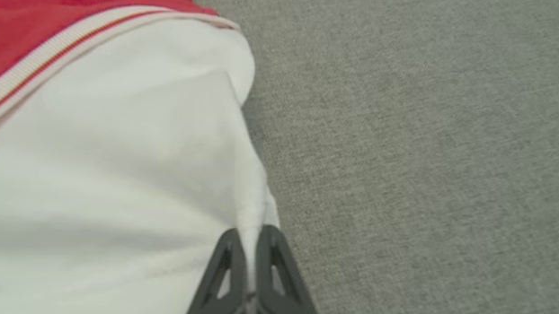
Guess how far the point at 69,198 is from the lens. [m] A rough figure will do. I'd estimate 0.12 meters.
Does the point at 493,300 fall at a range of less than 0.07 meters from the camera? no
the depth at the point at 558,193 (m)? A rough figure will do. The camera is 0.15 meters from the point at 558,193.
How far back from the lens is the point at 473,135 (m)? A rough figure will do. Somewhere near 0.16 meters.
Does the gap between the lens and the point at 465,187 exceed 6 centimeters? yes
